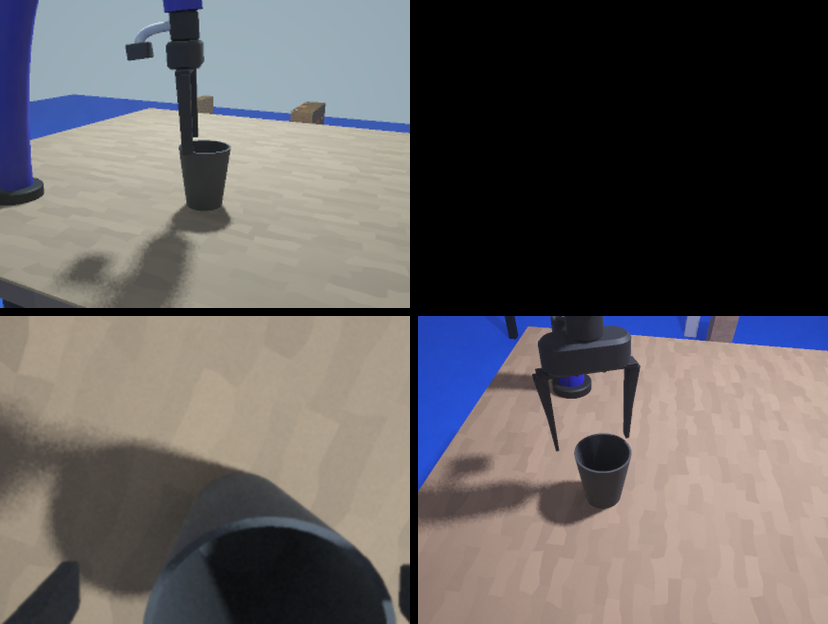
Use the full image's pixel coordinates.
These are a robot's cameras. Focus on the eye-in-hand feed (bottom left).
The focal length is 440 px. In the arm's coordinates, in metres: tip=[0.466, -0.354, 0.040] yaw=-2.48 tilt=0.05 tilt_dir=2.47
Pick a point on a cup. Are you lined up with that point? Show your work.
Cup: at (266, 603)
Going straight down, the gripper lands at: (221, 489)
Gap right in the image ≈ 0.020 m
Gap up in the image ≈ -0.050 m
Image right, in the arm's axes = (cos(yaw), sin(yaw)) = (cos(-2.48), sin(-2.48)) = (-0.789, -0.614)
Image up, in the arm's axes = (-sin(yaw), cos(yaw)) = (0.614, -0.789)
Move = gap right × image right + gap up × image up = 0.020 × (-0.789, -0.614) + (-0.050) × (0.614, -0.789) = (-0.046, 0.027) m
Goal = tip + move = (0.466, -0.354) + (-0.046, 0.027) = (0.420, -0.327) m
Distance to move = √((-0.046)² + 0.027²) = 0.053 m
Lined up (within 0.02 m)? 0.053 ≥ 0.02, so no
